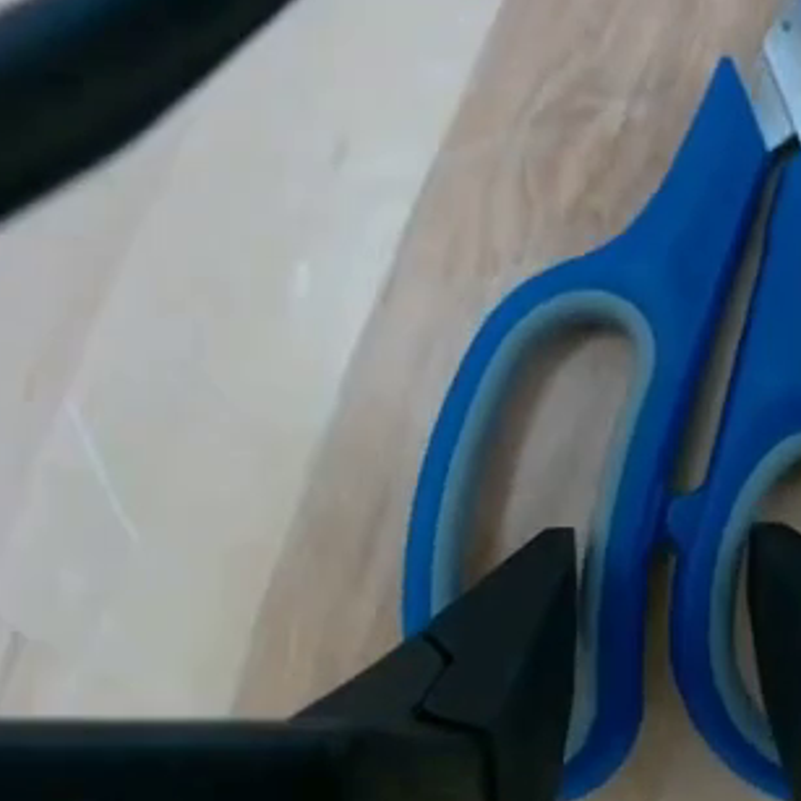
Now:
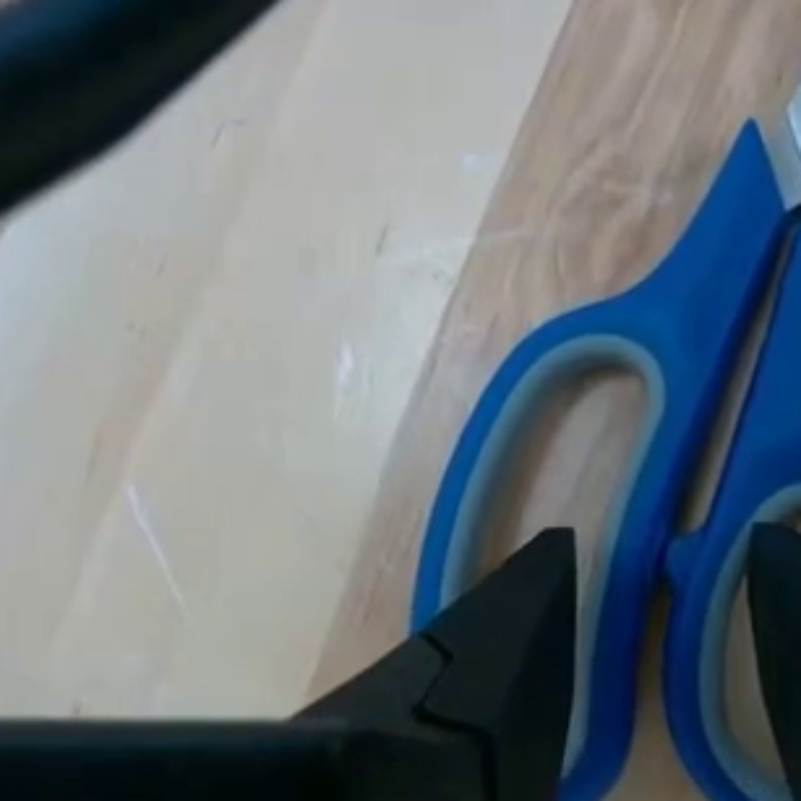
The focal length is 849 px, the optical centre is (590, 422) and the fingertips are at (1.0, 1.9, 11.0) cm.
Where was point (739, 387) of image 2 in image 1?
[733, 328]
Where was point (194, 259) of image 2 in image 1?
[140, 171]
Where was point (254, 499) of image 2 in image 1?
[204, 423]
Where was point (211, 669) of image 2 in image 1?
[159, 600]
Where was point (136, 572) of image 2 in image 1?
[81, 499]
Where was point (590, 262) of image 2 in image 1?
[561, 177]
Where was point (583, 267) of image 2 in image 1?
[552, 183]
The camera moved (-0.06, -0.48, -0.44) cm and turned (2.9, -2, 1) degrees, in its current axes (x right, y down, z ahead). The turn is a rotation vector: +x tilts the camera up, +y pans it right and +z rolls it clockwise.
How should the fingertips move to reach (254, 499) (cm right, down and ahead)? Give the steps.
Same point in image 1: (204, 423)
Lens distortion: small
Without the rotation = (204, 423) rotated by (-2.9, 2, -1) degrees = (239, 472)
Shift in y = 472 - 499 = -27 px
Pixels from centre = 472 - 422 = 50 px
Depth = (focal length * move down - pixels from centre * move ahead) / shift = (849 * (-0.48) - 50 * (-0.44)) / (-27) = (-407.52 - (-22)) / (-27) = -385.52 / (-27) = 14.3 cm
Right of the camera = (x - centre x) * depth / focal length = (254 - 590) * 14.3 / 849 = -5.7 cm
Down from the camera = (y - centre y) * depth / focal length = (499 - 422) * 14.3 / 849 = 1.3 cm
Offset = (right, down, depth) - fingertips = (-5.7, 1.3, 14.3) - (1.0, 1.9, 11.0) = (-6.7, -0.6, 3.3) cm
Between the fingers? no
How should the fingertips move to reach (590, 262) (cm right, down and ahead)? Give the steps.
Same point in image 1: (561, 177)
Lens distortion: small
Without the rotation = (561, 177) rotated by (-2.9, 2, -1) degrees = (587, 223)
Shift in y = 223 - 262 = -39 px
Pixels from centre = 223 - 422 = -199 px
Depth = (focal length * move down - pixels from centre * move ahead) / shift = (849 * (-0.48) - (-199) * (-0.44)) / (-39) = (-407.52 - 87.56) / (-39) = -495.08 / (-39) = 12.7 cm
Right of the camera = (x - centre x) * depth / focal length = (590 - 590) * 12.7 / 849 = 0.0 cm
Down from the camera = (y - centre y) * depth / focal length = (262 - 422) * 12.7 / 849 = -2.4 cm
Offset = (right, down, depth) - fingertips = (0.0, -2.4, 12.7) - (1.0, 1.9, 11.0) = (-1.0, -4.3, 1.7) cm
Between the fingers? no
